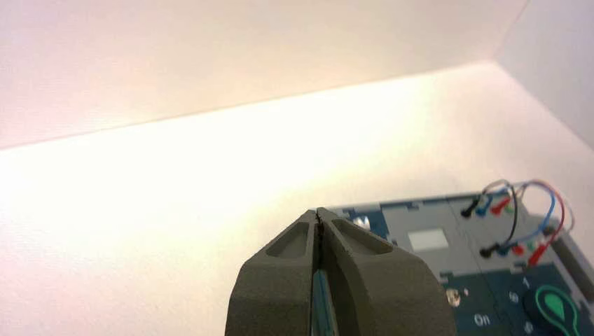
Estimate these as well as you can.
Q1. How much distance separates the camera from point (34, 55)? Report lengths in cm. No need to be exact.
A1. Roughly 45 centimetres.

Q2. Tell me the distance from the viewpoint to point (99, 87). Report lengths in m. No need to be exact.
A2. It's about 0.51 metres away.

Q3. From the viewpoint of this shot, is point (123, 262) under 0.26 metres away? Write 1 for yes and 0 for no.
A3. 0

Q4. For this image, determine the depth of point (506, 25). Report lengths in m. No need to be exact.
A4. Roughly 0.70 metres.

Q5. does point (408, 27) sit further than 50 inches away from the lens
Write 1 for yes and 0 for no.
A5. 0

